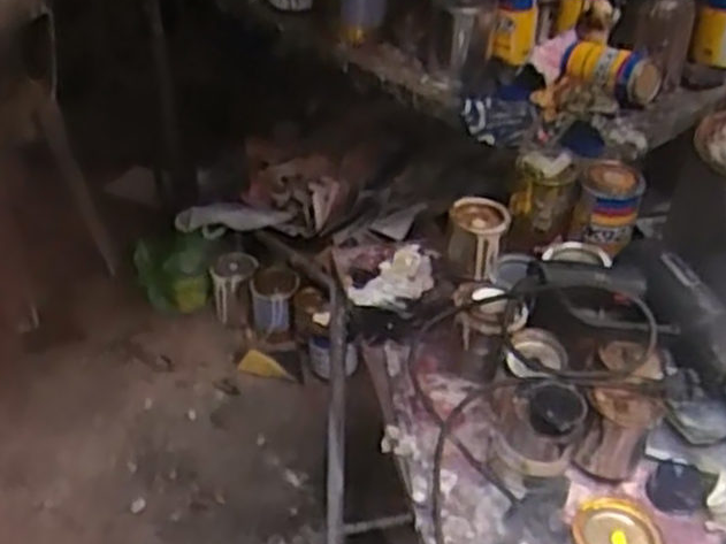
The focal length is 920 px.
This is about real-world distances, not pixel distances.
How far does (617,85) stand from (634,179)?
1.292ft

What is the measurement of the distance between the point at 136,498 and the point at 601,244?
3.570 feet

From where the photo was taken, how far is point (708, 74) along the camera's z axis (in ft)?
4.852

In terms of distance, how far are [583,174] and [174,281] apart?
134.8 centimetres

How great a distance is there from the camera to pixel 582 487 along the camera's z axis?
87.2 centimetres

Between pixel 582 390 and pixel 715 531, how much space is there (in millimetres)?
165

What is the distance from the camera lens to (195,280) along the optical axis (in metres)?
2.172

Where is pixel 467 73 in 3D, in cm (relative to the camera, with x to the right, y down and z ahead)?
(17.9, -34.1, 156.2)

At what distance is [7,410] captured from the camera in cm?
203.2

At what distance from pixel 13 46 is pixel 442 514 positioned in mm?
1637

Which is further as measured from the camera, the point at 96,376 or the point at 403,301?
the point at 96,376

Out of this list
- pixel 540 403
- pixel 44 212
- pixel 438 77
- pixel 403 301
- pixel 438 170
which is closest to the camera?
pixel 540 403

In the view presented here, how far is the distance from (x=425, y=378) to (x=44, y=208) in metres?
1.641

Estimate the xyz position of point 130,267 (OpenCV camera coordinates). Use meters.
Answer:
(-0.601, -0.012, 2.364)

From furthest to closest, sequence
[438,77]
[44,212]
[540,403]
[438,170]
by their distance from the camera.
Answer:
[44,212] > [438,170] > [438,77] > [540,403]

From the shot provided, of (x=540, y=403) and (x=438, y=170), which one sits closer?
(x=540, y=403)

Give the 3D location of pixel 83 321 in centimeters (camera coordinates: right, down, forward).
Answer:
(-68.2, 12.0, 223.3)

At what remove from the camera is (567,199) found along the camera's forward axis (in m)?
1.051

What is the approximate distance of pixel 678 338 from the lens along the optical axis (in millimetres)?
892

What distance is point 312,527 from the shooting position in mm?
1660

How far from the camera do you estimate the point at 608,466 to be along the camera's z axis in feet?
2.814

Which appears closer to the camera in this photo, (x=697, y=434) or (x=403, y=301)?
(x=697, y=434)

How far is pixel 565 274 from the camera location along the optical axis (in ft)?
3.073
